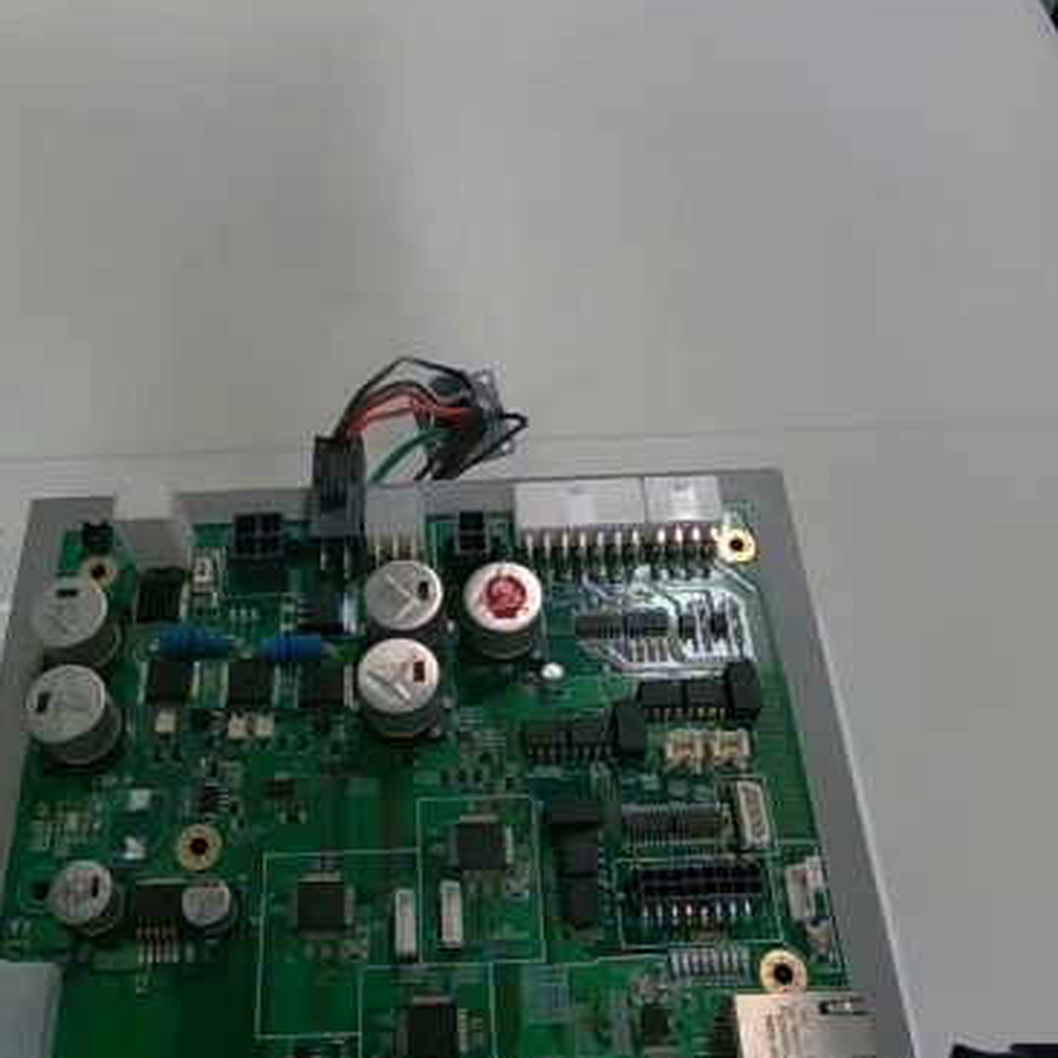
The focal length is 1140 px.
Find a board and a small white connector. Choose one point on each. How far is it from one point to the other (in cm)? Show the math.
Board: pixel (620, 865), depth ≈ 23.5 cm
Small white connector: pixel (18, 1007), depth ≈ 21.6 cm
Gap across the image ≈ 12.0 cm
Depth gap = 23.5 - 21.6 = 1.9 cm
Straight-line distance = √(gap across the image² + depth gap²) = √(12.0² + 1.9²) = 12.1 cm
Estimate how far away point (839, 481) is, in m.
0.460
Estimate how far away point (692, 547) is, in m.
0.276
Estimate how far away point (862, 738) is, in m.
0.396
